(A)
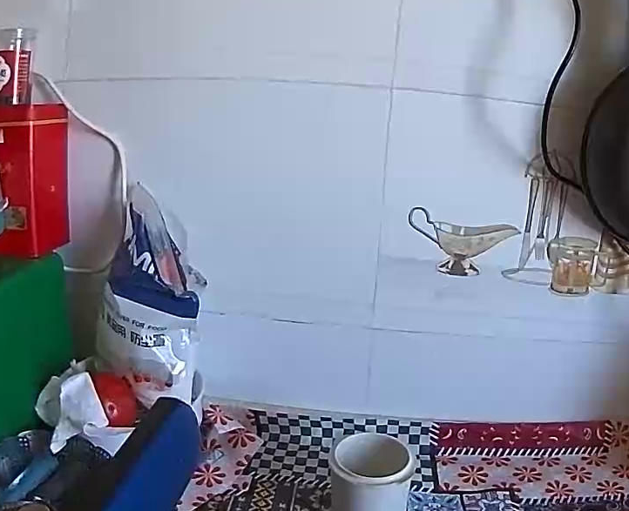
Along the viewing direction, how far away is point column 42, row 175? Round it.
Roughly 62 cm
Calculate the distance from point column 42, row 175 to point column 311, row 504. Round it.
Roughly 52 cm
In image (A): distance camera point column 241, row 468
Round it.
Roughly 62 cm
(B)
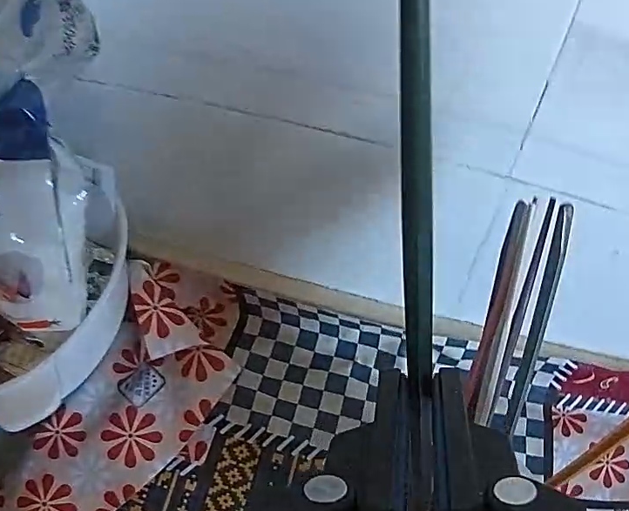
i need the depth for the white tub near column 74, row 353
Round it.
Roughly 27 cm
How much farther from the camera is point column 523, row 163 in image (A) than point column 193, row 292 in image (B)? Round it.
19 cm
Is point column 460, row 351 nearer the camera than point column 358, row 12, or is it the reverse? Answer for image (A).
Point column 358, row 12
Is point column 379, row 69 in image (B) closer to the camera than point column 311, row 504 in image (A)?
Yes
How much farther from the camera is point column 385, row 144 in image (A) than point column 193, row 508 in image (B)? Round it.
30 cm
